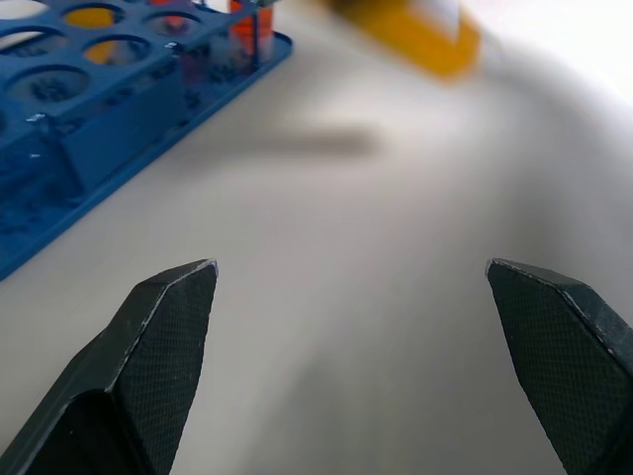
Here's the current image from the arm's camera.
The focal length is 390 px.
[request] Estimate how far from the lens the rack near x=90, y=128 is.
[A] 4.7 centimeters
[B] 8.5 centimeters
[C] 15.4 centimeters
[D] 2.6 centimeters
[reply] [C]
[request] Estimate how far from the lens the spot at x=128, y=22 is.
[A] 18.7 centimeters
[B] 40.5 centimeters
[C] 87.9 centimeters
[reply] [A]
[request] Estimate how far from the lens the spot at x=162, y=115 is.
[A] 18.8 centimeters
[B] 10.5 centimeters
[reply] [A]
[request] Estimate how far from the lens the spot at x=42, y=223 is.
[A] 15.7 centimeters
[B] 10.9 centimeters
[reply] [A]
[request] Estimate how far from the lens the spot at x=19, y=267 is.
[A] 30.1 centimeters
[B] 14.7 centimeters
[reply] [B]
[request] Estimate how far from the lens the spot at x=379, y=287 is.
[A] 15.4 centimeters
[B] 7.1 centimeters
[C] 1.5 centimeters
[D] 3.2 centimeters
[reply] [A]
